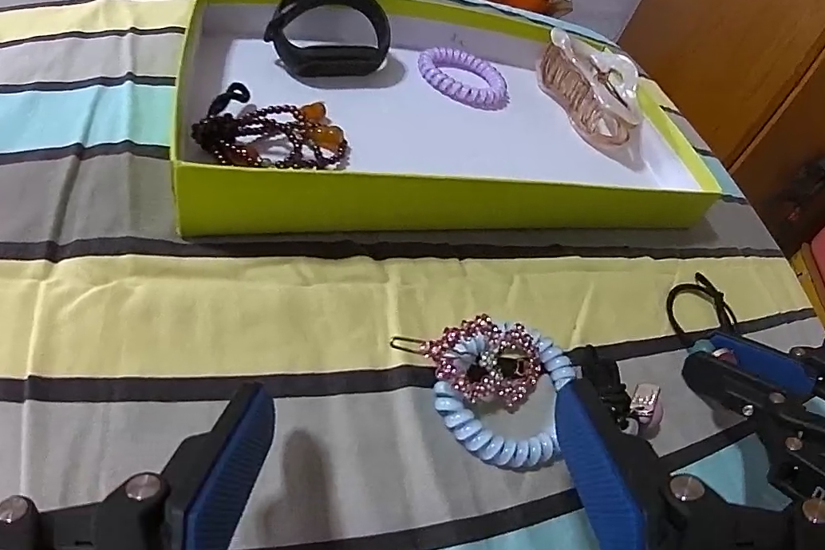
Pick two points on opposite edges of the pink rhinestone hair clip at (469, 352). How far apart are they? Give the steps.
True size: about 2.5 cm
Edge pixels: (448, 383), (493, 320)
Size in pixels = sqrt((493 - 448)^2 + (383 - 320)^2) = 77 px
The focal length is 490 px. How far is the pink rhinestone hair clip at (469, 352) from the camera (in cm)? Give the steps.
Distance = focal length * true size / size in pixels = 490 * 2.5 / 77 = 15.9 cm
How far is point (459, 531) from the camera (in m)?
0.128
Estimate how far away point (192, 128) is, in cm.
17.4
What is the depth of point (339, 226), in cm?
17.7
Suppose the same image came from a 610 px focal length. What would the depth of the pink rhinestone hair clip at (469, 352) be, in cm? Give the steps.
Distance = focal length * true size / size in pixels = 610 * 2.5 / 77 = 19.8 cm
